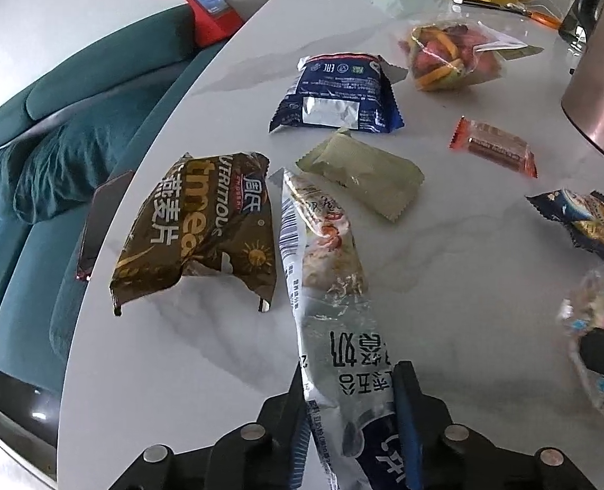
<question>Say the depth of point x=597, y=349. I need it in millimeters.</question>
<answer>I'd estimate 83 millimetres.</answer>
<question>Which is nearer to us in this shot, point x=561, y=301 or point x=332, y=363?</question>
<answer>Point x=332, y=363 is nearer the lens.</answer>
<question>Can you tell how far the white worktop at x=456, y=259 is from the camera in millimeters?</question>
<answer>The depth is 145 millimetres.</answer>
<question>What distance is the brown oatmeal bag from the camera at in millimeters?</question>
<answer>132 millimetres from the camera.</answer>
